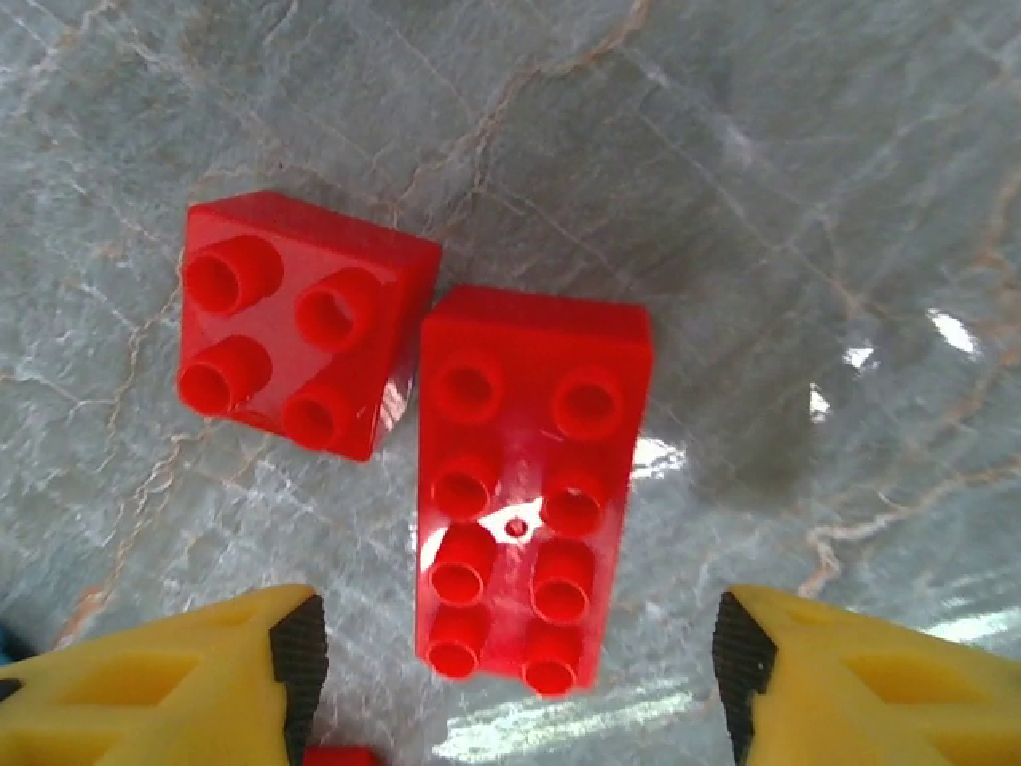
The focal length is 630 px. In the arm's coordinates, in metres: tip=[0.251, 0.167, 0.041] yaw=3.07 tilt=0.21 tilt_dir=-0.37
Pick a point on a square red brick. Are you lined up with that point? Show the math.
Square red brick: at (295, 329)
Spot straight below the gripper: (526, 587)
Offset right in the picture ~ -0.034 m
Offset up in the picture ~ 0.041 m
Picture right, in the arm's axes = (cos(yaw), sin(yaw)) = (cos(3.07), sin(3.07)) = (-0.997, 0.072)
Picture up, in the arm's axes = (-sin(yaw), cos(yaw)) = (-0.072, -0.997)
Move = offset right * picture right + offset up * picture up = -0.034 * (-0.997, 0.072) + 0.041 * (-0.072, -0.997) = (0.031, -0.043) m
Goal = tip + move = (0.251, 0.167) + (0.031, -0.043) = (0.282, 0.124) m
Distance to move = sqrt(0.031**2 + (-0.043)**2) = 0.053 m
Lined up (within 0.02 m)? 0.053 >= 0.02, so no
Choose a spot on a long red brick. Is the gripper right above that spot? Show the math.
Long red brick: at (528, 487)
Spot straight below the gripper: (526, 587)
Offset right in the picture ~ 0.000 m
Offset up in the picture ~ 0.018 m
Picture right, in the arm's axes = (cos(yaw), sin(yaw)) = (cos(3.07), sin(3.07)) = (-0.997, 0.072)
Picture up, in the arm's axes = (-sin(yaw), cos(yaw)) = (-0.072, -0.997)
Move = offset right * picture right + offset up * picture up = 0.000 * (-0.997, 0.072) + 0.018 * (-0.072, -0.997) = (-0.001, -0.018) m
Goal = tip + move = (0.251, 0.167) + (-0.001, -0.018) = (0.250, 0.149) m
Distance to move = sqrt((-0.001)**2 + (-0.018)**2) = 0.018 m
Lined up (within 0.02 m)? 0.018 < 0.02, so yes
